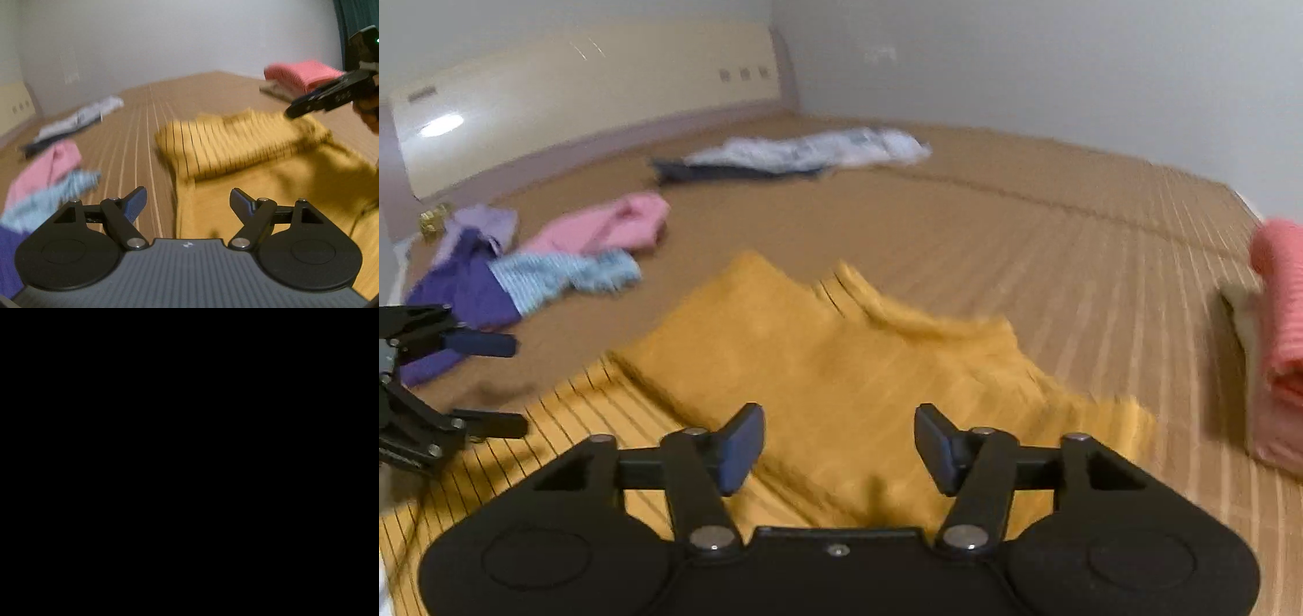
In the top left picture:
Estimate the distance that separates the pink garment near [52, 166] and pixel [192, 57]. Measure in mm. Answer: Around 1635 mm.
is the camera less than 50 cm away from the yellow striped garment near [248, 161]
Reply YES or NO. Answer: YES.
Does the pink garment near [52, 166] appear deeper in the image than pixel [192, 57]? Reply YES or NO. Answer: NO.
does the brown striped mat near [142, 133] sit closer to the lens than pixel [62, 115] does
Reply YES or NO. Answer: YES.
